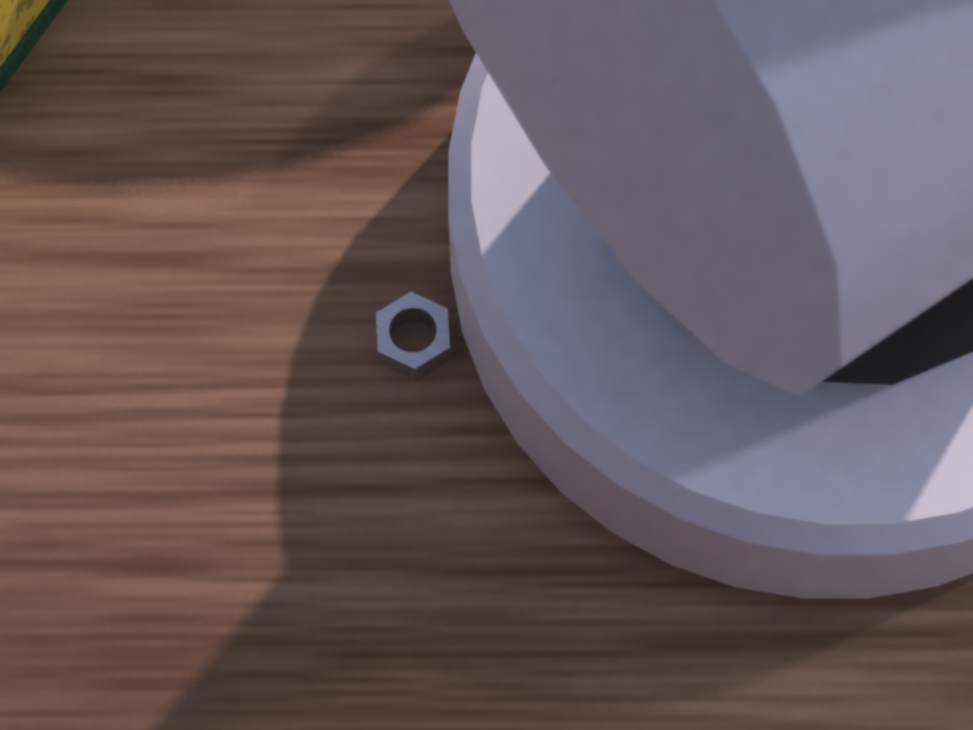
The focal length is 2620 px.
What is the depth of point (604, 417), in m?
0.43
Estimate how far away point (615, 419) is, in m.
0.43
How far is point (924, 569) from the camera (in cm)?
44.0
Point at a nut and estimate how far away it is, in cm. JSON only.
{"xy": [404, 315], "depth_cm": 47.1}
